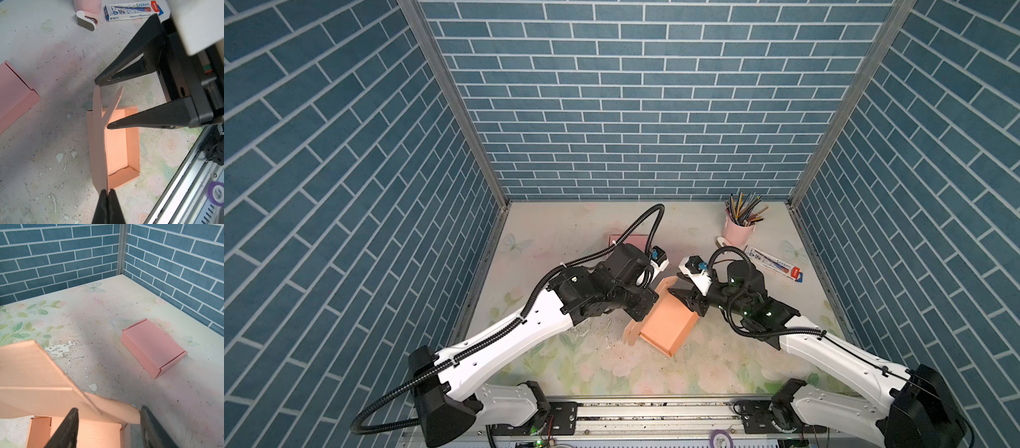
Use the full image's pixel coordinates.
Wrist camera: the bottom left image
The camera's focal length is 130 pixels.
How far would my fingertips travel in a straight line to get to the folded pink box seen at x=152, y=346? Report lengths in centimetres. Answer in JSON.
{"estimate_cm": 28.1}

